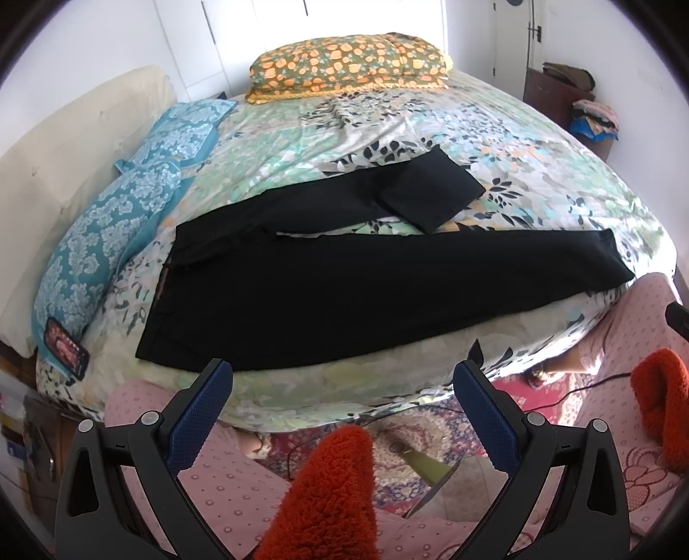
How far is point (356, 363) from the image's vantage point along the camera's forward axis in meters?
0.315

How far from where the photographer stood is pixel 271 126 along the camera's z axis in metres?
0.870

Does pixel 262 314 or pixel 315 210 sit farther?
pixel 315 210

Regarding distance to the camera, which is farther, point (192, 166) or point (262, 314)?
point (192, 166)

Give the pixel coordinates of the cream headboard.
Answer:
(65, 164)

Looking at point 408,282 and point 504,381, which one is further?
point 504,381

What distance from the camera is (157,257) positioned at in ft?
1.707

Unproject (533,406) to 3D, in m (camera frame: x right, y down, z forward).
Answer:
(0.566, 0.360, 0.565)

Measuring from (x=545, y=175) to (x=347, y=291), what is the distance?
0.612 metres

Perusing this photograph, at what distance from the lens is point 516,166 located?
0.522 meters

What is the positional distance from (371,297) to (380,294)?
0.013 meters

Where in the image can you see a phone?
(65, 345)

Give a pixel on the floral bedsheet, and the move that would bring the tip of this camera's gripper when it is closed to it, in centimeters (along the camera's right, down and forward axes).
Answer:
(388,125), offset (14.7, -52.6, 57.6)

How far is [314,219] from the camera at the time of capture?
1.543 ft

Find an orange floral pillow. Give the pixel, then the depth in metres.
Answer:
[349,65], 0.856 metres

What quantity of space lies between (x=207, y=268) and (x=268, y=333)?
195 millimetres

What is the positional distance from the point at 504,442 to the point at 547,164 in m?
0.801

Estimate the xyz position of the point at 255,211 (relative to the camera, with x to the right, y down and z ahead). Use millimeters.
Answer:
(-182, -156, 532)

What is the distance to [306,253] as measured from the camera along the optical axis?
1.401 feet

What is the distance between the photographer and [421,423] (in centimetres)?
62.7

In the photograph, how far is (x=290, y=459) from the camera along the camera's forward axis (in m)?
0.603
